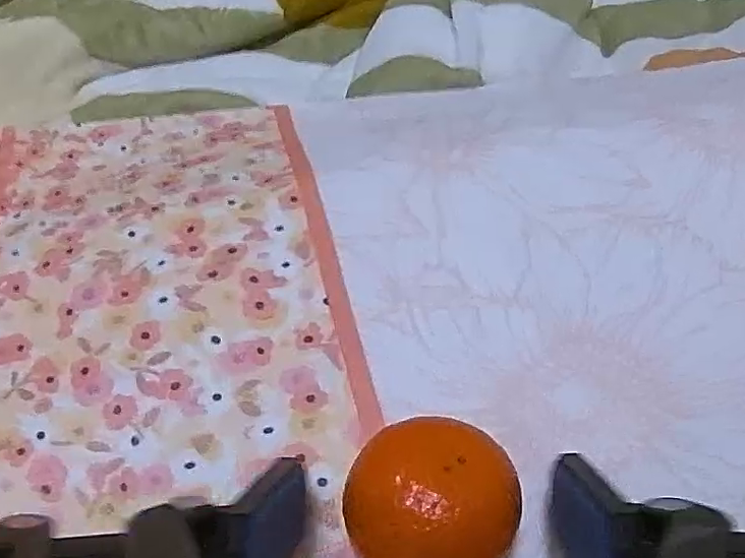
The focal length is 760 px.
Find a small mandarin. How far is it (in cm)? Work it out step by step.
Position in the image: (433, 505)
Edges: (347, 479), (517, 536)
Size in pixels = √((517 - 347)² + (536 - 479)²) = 179 px
Physical size ≈ 3.7 cm
Distance = focal length · physical size / size in pixels = 760 · 3.7 / 179 = 15.7 cm
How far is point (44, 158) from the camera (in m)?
0.25
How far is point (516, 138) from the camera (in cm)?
24.2
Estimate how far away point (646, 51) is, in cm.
55.9
